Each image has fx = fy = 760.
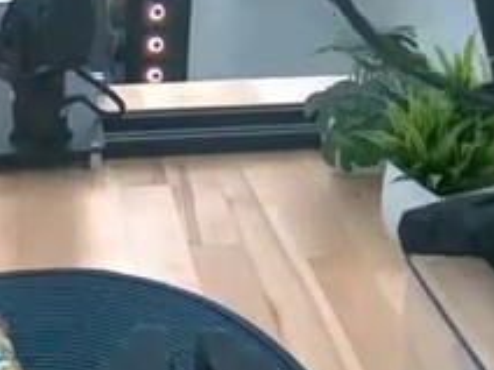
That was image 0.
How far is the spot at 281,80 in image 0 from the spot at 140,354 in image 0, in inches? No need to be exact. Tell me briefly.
Approximately 35 inches.
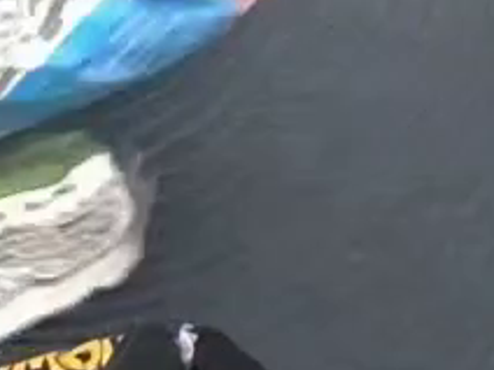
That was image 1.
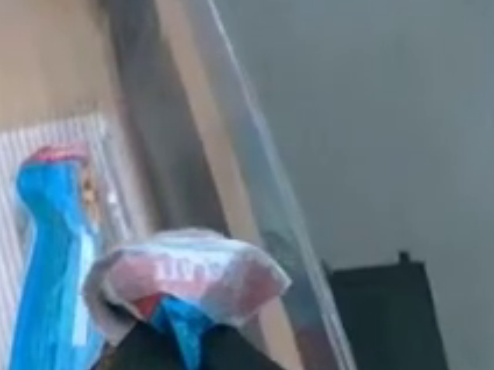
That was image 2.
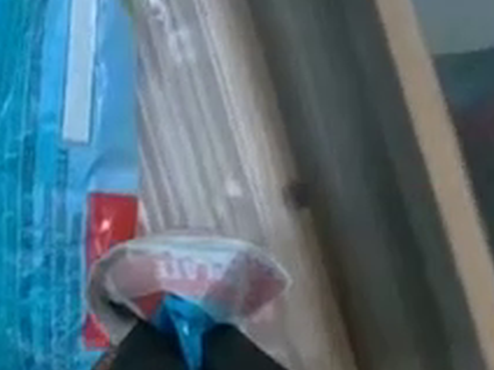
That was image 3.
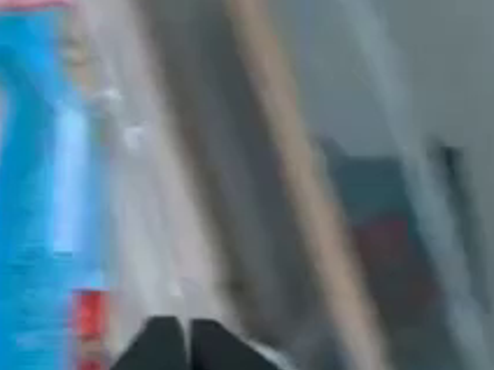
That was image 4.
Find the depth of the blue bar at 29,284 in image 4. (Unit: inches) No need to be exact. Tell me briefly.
Approximately 7 inches.
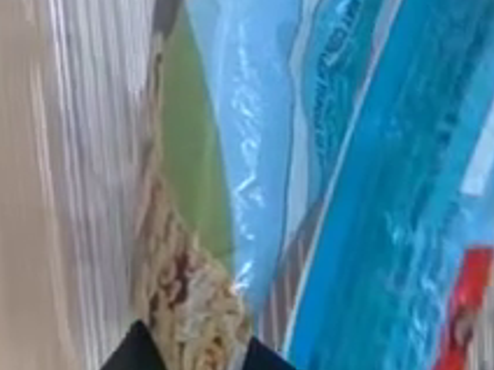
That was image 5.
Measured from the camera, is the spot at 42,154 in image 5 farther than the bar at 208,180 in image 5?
yes
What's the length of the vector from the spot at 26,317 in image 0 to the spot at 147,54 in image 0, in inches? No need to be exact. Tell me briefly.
It's about 96 inches.
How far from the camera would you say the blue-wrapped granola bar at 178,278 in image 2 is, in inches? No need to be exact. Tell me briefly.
It's 4 inches away.
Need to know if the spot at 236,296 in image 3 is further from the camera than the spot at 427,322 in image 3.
no
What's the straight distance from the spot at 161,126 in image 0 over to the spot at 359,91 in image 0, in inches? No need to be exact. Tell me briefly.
About 9 inches apart.
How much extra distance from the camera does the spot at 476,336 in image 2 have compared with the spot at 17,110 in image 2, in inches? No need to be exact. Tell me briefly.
Around 39 inches deeper.
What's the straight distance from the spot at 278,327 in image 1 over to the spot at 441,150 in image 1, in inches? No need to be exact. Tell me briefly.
approx 2 inches
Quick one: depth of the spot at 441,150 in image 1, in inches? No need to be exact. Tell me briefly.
Approximately 7 inches.
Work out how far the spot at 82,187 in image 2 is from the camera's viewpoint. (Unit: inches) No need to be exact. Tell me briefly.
The spot at 82,187 in image 2 sits about 10 inches away.
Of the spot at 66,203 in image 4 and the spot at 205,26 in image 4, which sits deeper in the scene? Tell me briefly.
Looks like the spot at 205,26 in image 4.
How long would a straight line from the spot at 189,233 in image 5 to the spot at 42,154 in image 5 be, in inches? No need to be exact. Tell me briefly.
roughly 3 inches
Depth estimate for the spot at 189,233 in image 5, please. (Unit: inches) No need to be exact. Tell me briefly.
Depth: 3 inches.
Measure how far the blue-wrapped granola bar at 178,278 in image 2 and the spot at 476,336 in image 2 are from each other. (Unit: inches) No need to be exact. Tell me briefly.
Best guess: 50 inches.
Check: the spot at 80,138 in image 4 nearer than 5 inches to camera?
no
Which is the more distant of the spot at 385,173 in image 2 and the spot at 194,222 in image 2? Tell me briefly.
The spot at 385,173 in image 2 lies farther out.
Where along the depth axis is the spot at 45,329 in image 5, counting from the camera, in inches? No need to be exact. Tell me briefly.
Roughly 7 inches.
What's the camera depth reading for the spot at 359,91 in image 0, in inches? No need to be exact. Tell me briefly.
The spot at 359,91 in image 0 sits about 28 inches away.
